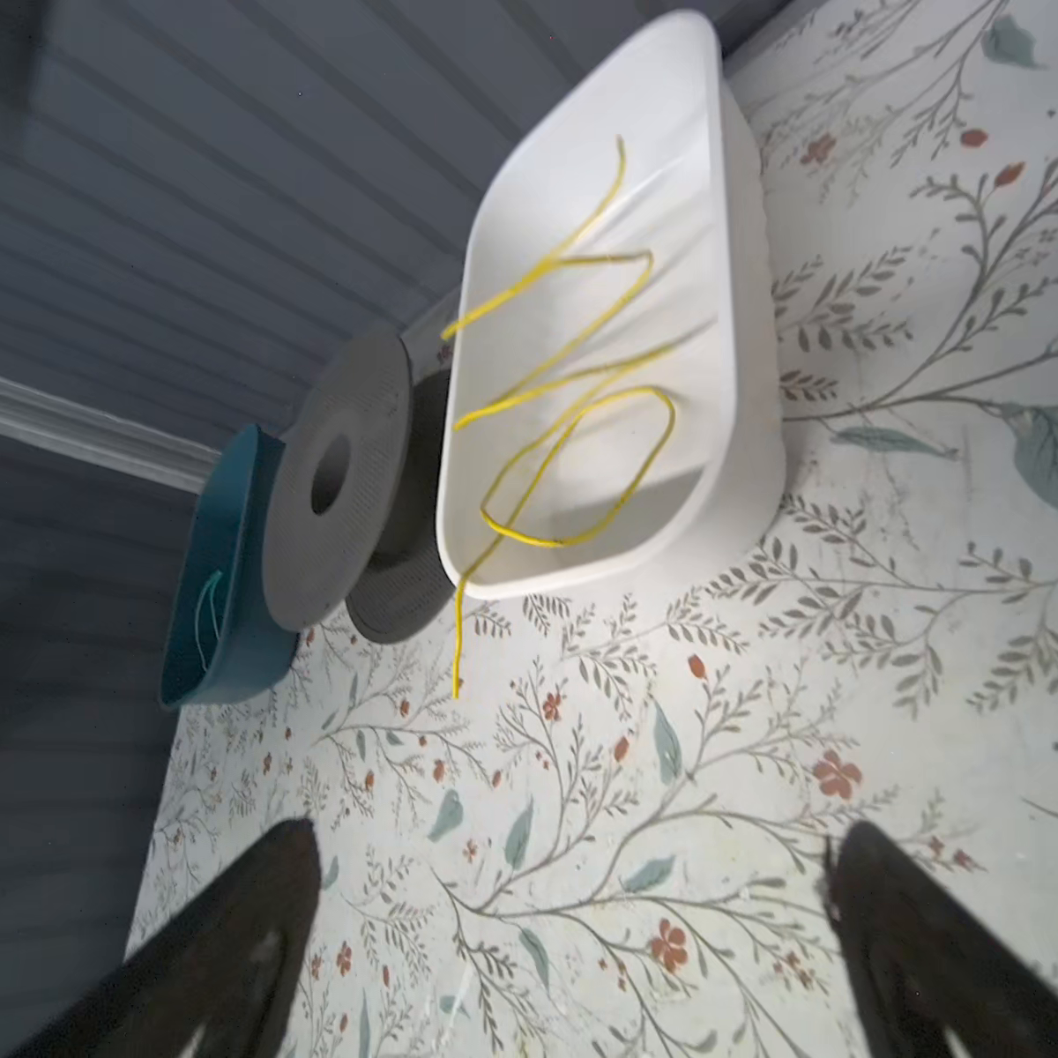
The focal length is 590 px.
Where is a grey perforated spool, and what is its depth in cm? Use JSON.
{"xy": [321, 465], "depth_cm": 42.3}
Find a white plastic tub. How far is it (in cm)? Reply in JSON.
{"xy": [686, 211], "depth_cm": 31.6}
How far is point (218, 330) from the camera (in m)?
0.600
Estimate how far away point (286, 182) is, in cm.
44.4
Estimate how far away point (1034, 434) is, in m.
0.184
